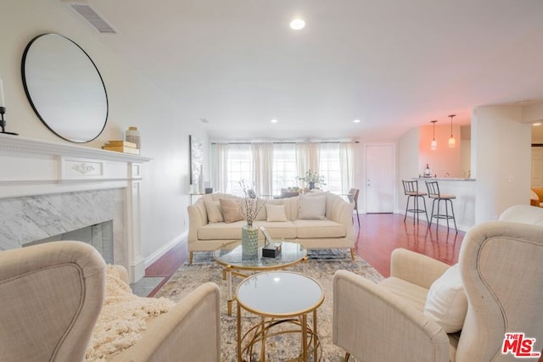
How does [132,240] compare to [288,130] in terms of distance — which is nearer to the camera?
[132,240]

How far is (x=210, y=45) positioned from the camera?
2.24 metres

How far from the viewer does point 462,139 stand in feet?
21.7

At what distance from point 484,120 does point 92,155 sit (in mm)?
6141

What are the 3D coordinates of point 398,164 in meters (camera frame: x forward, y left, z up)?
(6.89, -3.81, 0.48)

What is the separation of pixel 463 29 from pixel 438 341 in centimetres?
249

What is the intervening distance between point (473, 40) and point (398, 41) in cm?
70

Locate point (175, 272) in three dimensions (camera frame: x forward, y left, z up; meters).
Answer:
(2.80, 1.17, -1.12)

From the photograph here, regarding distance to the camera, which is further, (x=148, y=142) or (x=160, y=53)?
(x=148, y=142)

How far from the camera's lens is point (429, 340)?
0.90m

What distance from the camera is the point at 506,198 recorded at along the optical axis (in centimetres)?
430

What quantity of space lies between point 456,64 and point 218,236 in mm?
3548

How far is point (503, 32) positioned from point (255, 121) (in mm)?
4046

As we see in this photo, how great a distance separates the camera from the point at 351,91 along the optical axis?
3.53 meters

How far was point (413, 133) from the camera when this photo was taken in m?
6.19

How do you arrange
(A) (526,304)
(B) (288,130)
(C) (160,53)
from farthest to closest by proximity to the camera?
(B) (288,130), (C) (160,53), (A) (526,304)

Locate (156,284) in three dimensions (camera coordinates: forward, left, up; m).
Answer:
(2.50, 1.25, -1.13)

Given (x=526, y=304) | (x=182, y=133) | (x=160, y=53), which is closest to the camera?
(x=526, y=304)

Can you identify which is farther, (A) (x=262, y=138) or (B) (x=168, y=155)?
(A) (x=262, y=138)

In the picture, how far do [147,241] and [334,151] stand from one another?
5625 millimetres

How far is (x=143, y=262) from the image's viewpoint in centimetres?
275

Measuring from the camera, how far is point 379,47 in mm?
2289

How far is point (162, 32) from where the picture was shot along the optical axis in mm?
2041
